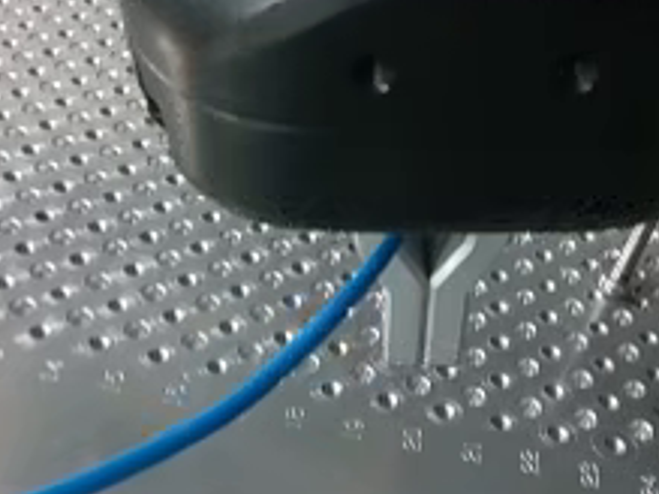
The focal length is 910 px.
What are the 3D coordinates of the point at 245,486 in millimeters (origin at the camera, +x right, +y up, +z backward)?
(-26, -72, -274)

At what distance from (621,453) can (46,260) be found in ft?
0.708

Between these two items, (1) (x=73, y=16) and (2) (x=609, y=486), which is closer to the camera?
(2) (x=609, y=486)

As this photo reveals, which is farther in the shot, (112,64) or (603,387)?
(112,64)

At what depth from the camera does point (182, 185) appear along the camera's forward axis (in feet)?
1.265

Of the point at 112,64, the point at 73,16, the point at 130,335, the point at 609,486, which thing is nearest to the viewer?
the point at 609,486

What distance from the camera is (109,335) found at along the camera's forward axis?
0.314 metres

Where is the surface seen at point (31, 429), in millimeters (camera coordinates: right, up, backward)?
(-91, -56, -279)

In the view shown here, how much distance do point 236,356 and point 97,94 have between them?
6.87 inches

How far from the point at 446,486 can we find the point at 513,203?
21.1 cm

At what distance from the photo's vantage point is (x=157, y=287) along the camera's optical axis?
33.7cm

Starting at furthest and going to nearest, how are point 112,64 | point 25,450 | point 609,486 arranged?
point 112,64 > point 609,486 > point 25,450

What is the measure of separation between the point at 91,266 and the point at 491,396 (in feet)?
0.501

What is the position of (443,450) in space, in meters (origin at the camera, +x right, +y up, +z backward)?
(0.038, -0.067, -0.297)

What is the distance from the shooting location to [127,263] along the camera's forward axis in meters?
0.344

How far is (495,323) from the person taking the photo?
0.349 metres

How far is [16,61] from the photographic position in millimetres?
442

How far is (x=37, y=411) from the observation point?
0.935ft

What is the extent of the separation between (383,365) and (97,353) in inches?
3.86

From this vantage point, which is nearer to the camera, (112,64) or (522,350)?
(522,350)

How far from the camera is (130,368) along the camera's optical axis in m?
0.304

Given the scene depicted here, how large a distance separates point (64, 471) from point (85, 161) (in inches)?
6.30

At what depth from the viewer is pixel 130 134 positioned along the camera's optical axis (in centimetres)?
40.9
